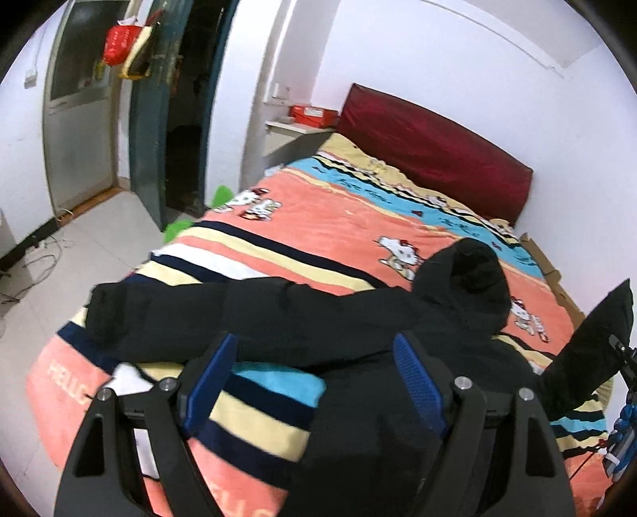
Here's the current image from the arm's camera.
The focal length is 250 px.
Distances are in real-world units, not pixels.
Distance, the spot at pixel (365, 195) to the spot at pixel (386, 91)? Approximately 97.7 cm.
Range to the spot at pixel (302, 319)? Approximately 32.4 cm.
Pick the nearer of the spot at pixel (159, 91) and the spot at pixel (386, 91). The spot at pixel (159, 91).
